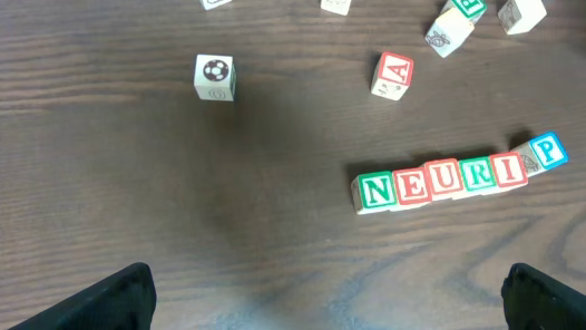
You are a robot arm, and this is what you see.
- the cube at pixel [215, 73] aperture needed (meters): 0.03
- distance between the cube at pixel [215, 73] and the green block at pixel [477, 174] (meters): 0.24
